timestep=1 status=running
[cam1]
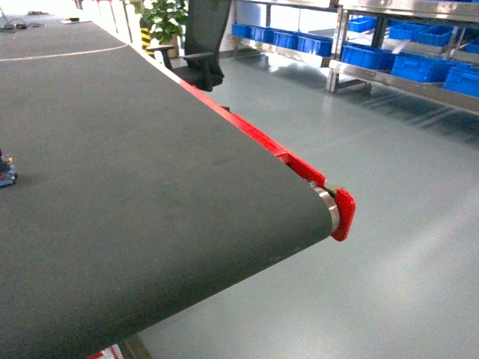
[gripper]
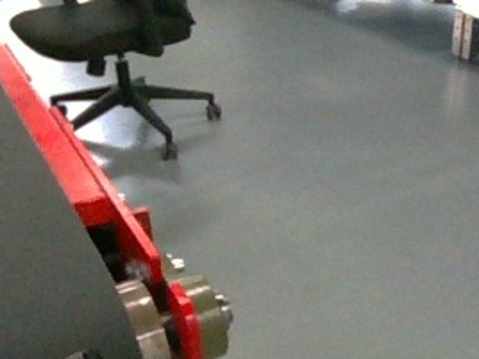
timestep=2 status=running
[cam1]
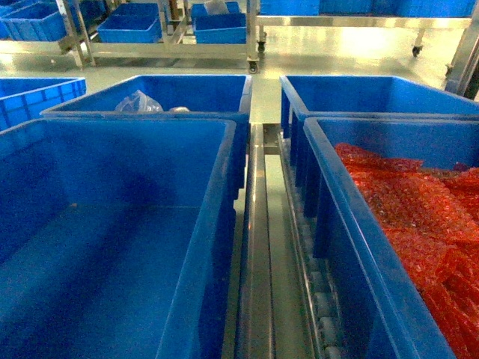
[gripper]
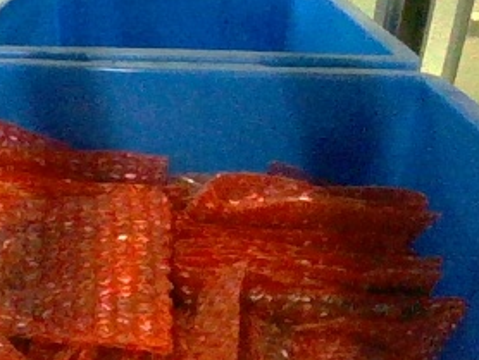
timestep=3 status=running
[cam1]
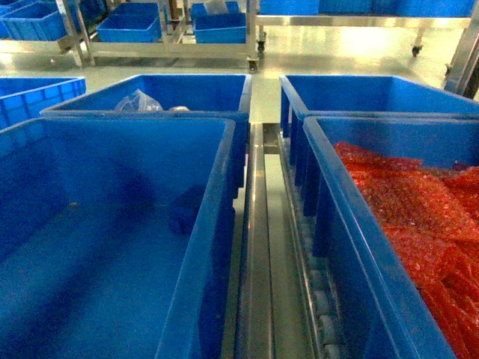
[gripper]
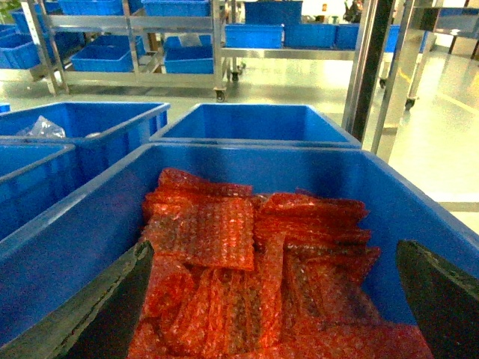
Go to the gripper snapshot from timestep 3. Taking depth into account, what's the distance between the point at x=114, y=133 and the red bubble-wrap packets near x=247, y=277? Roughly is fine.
40 centimeters.
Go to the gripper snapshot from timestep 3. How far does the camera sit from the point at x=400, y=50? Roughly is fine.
64 centimeters.
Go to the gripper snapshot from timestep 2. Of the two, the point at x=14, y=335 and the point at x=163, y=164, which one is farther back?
The point at x=163, y=164.
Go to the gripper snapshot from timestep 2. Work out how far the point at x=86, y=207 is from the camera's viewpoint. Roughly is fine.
38 centimeters.
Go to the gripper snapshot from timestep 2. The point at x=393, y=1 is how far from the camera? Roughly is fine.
77 centimeters.
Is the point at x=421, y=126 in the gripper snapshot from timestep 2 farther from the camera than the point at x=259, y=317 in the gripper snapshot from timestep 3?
Yes.
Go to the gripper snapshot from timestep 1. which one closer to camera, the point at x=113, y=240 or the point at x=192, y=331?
The point at x=192, y=331.
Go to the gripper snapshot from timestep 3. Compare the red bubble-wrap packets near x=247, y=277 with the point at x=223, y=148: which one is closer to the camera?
The red bubble-wrap packets near x=247, y=277.
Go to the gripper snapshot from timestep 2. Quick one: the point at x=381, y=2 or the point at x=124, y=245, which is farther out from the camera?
The point at x=381, y=2.
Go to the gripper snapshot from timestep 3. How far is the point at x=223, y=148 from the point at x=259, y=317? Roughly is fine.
28 centimeters.
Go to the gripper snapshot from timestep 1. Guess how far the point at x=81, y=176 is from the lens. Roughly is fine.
66 centimeters.
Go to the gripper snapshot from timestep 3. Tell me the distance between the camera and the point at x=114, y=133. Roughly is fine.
56 centimeters.
